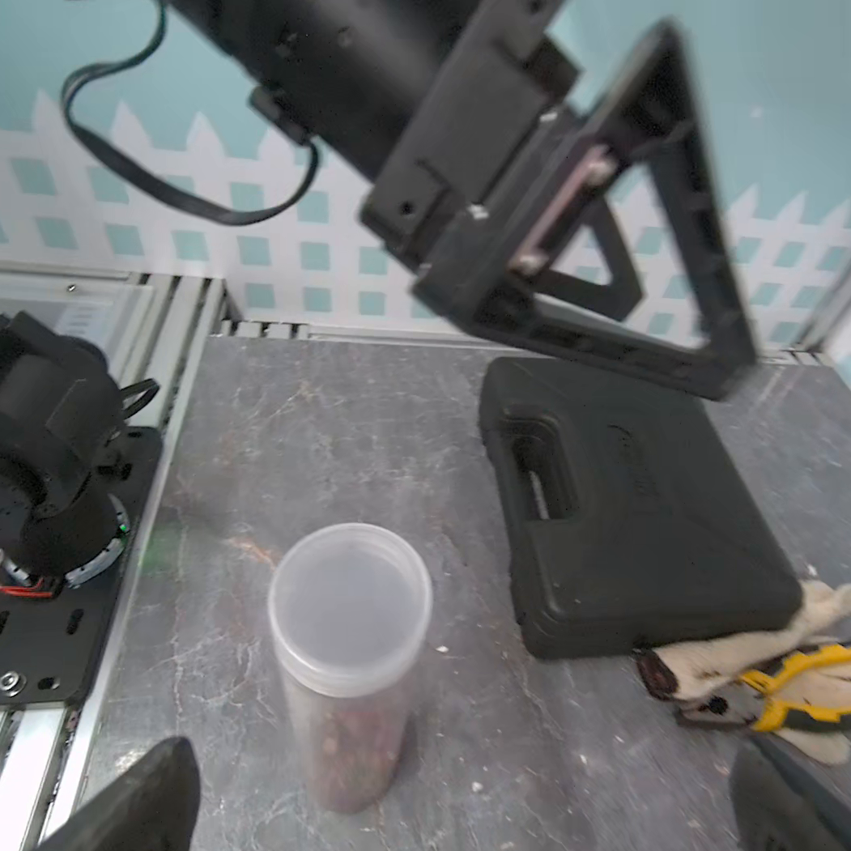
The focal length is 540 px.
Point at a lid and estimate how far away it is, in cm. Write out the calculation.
Position in the image: (351, 592)
Endpoints: (268, 610), (431, 610)
Span in the image = 431 − 268 = 163 px
True span ≈ 5.4 cm
Depth = focal length × true span / span in the image = 540 × 5.4 / 163 = 17.9 cm
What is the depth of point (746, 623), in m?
0.363
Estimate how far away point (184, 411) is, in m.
0.459
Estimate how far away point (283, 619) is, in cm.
17.8
